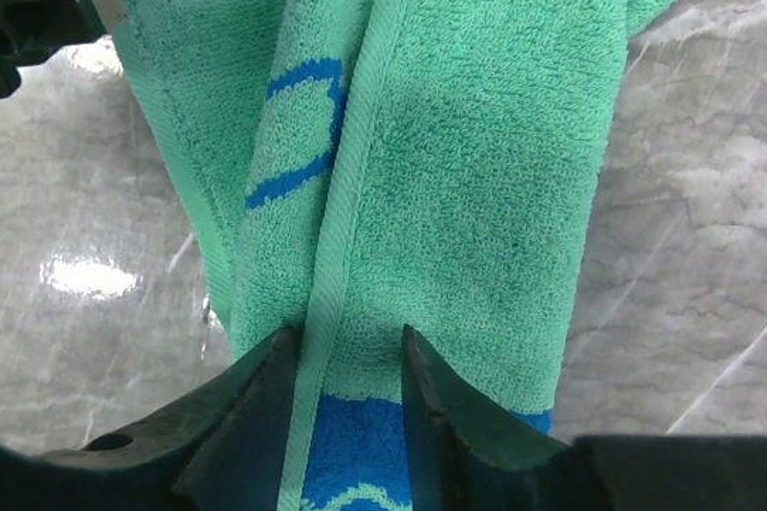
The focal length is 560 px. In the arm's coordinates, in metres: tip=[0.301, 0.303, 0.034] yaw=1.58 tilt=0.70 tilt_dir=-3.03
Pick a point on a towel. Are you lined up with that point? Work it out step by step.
Towel: at (379, 110)
Spot straight below the gripper: (344, 338)
Offset right in the image ≈ 0.009 m
Offset up in the image ≈ 0.060 m
Image right, in the arm's axes = (cos(yaw), sin(yaw)) = (cos(1.58), sin(1.58)) = (-0.009, 1.000)
Image up, in the arm's axes = (-sin(yaw), cos(yaw)) = (-1.000, -0.009)
Move = offset right * image right + offset up * image up = 0.009 * (-0.009, 1.000) + 0.060 * (-1.000, -0.009) = (-0.060, 0.008) m
Target = tip + move = (0.301, 0.303) + (-0.060, 0.008) = (0.241, 0.311) m
Length of the move = sqrt((-0.060)^2 + 0.008^2) = 0.061 m
Lined up (within 0.02 m)? 0.061 >= 0.02, so no
